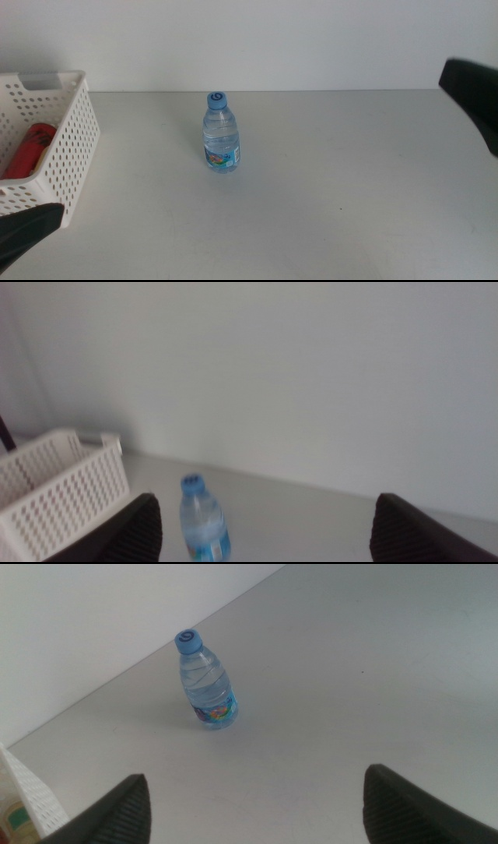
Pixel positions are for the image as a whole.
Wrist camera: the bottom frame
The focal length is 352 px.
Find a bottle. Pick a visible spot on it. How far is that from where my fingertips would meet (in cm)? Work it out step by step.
Where the fingertips would meet: pixel (260, 795), depth ≈ 11.9 cm
Bottle: pixel (207, 680), depth ≈ 46.6 cm
Forward = object depth − fingertip depth = 46.6 − 11.9 = 34.7 cm
Right of the fingertips ≈ -5.9 cm
Down from the fingertips ≈ -6.1 cm
Total distance = √(forward² + right² + down²) = √(34.7² + (-5.9)² + (-6.1)²) = 35.7 cm
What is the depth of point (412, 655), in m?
0.552
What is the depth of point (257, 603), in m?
0.738
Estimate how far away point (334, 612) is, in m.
0.662
